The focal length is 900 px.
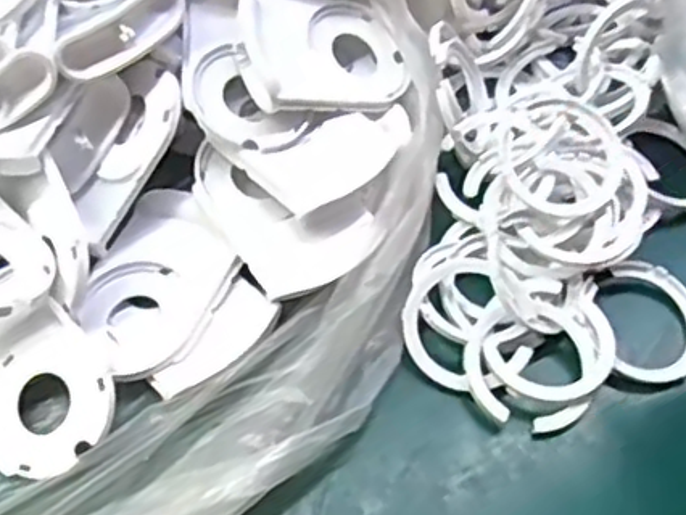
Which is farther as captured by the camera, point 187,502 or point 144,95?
point 144,95

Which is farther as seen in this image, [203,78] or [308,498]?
[203,78]

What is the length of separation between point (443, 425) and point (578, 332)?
6.5 centimetres

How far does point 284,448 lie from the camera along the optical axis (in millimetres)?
321

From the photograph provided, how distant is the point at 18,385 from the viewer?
34.5 centimetres

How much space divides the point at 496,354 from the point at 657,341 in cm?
7.0

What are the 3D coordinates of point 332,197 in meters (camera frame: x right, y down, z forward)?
(-0.004, -0.025, 0.365)

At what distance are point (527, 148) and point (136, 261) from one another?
0.572 ft

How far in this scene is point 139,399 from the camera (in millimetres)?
349

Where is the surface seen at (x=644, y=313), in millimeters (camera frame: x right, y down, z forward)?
(124, 22, 380)

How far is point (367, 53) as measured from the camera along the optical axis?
1.357ft

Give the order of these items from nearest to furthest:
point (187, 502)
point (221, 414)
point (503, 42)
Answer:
point (187, 502) < point (221, 414) < point (503, 42)

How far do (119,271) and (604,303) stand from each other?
8.02 inches

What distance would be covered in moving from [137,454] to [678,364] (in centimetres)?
21.3

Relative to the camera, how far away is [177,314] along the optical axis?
0.362 m

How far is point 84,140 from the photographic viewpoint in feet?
1.222

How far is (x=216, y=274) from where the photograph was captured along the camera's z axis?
1.203 ft

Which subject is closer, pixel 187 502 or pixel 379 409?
pixel 187 502

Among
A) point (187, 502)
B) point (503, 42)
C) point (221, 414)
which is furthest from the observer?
point (503, 42)

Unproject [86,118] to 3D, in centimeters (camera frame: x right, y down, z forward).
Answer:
(-10.9, -5.9, 37.2)

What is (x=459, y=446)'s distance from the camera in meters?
0.349

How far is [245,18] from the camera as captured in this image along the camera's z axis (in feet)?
1.214

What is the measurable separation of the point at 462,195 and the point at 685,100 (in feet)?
0.347
